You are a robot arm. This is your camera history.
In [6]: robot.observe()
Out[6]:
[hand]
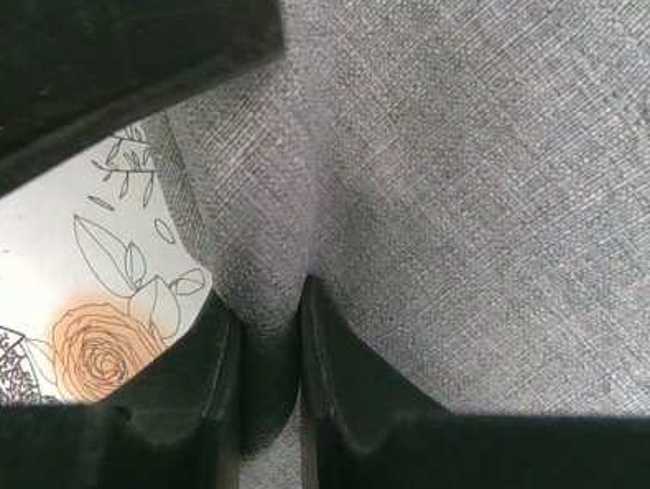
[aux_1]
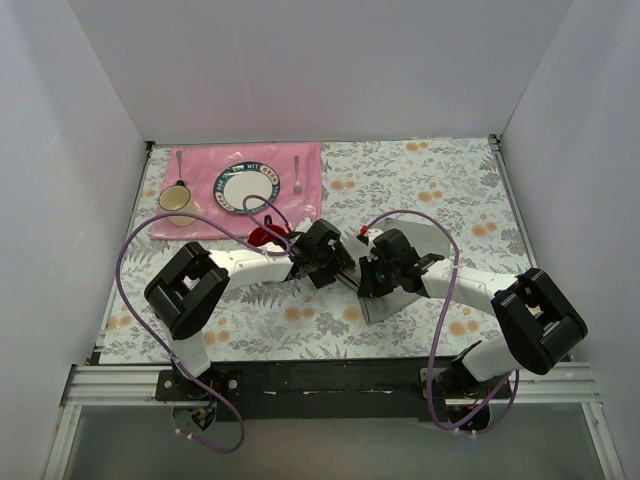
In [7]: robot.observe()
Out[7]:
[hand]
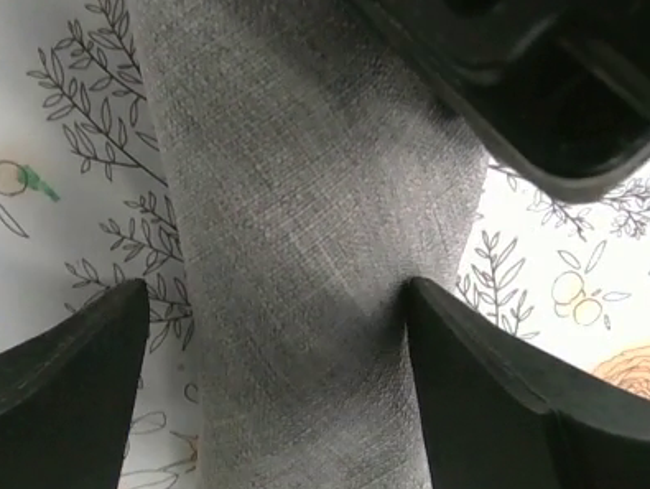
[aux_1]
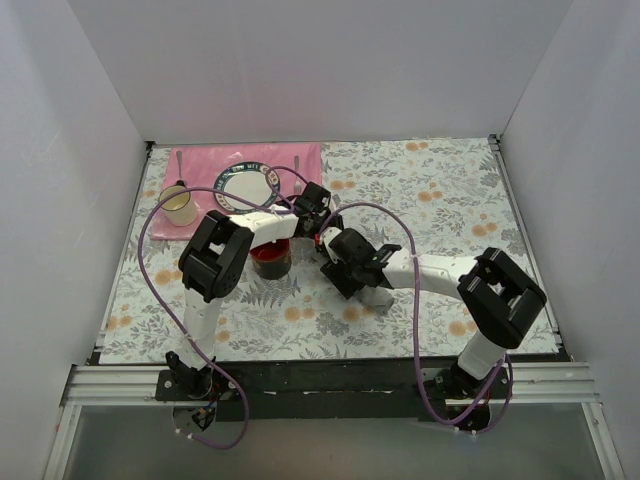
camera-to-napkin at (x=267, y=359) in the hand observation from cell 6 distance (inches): 4.7
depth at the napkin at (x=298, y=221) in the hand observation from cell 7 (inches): 4.8
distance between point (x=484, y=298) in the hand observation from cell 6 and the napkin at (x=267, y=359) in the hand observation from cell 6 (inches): 2.0
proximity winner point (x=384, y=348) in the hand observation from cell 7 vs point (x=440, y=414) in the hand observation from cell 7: point (x=440, y=414) in the hand observation from cell 7
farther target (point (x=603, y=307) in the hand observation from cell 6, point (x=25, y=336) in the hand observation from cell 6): point (x=25, y=336) in the hand observation from cell 6
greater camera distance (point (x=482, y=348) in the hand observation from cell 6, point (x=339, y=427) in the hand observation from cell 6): point (x=482, y=348) in the hand observation from cell 6
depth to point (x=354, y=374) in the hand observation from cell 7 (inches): 5.5
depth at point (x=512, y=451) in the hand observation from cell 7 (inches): 3.2
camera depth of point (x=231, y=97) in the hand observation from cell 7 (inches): 4.4
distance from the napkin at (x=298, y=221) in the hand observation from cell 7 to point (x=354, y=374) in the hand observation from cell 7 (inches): 1.5
